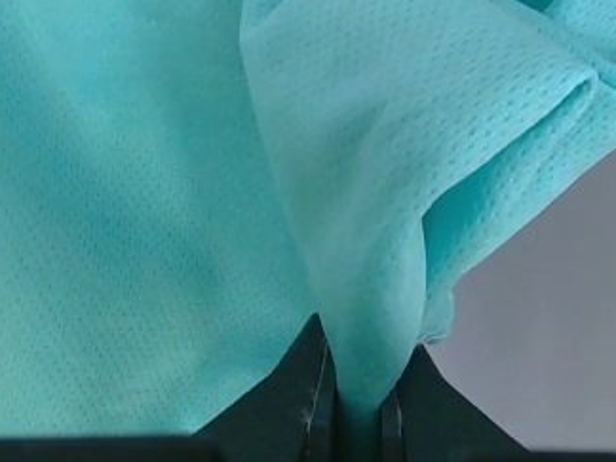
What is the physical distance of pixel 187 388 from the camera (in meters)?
0.178

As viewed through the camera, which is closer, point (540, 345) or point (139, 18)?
point (139, 18)

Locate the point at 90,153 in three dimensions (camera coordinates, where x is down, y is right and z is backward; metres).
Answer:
(-0.018, -0.051, -0.182)

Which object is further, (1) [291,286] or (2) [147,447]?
(1) [291,286]

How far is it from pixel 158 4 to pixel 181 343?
78 millimetres

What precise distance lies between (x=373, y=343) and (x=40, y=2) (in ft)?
0.400

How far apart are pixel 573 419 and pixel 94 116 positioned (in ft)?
0.545

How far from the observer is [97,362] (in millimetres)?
180

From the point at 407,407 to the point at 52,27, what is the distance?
13.2 centimetres

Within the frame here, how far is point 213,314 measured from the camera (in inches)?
6.98

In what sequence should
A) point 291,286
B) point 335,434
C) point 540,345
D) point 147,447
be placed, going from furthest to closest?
1. point 540,345
2. point 291,286
3. point 335,434
4. point 147,447

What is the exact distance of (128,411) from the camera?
0.178 m

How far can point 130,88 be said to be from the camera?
7.10 inches

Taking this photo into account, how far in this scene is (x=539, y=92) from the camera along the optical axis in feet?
0.383

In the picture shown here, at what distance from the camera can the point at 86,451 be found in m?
0.036

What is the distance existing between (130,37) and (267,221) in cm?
5.4

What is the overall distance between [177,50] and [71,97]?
28 mm

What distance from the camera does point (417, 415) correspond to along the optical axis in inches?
3.53

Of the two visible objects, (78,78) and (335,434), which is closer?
(335,434)

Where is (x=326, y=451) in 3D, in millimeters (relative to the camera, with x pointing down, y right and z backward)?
(26, 2, -87)

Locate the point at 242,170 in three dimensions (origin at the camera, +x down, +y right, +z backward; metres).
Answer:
(-0.014, -0.015, -0.175)

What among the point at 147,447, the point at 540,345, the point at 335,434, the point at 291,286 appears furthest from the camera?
the point at 540,345

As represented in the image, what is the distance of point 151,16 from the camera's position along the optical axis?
17.5 centimetres
